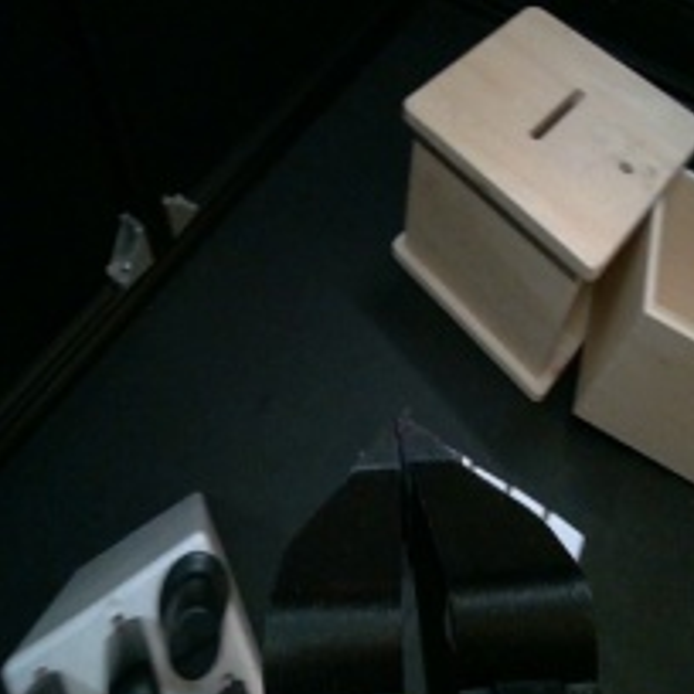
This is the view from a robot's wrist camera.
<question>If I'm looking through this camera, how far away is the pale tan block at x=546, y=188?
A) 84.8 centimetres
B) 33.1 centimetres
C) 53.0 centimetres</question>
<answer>B</answer>
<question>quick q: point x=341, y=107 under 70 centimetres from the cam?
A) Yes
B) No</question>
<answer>A</answer>
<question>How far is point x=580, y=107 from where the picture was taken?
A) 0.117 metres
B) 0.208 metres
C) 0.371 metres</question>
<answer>C</answer>
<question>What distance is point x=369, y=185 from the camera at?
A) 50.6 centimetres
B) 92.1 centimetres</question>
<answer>A</answer>
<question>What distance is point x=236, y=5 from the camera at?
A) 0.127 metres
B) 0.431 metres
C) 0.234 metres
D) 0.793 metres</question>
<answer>B</answer>
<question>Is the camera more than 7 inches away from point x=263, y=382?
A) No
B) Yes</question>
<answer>B</answer>
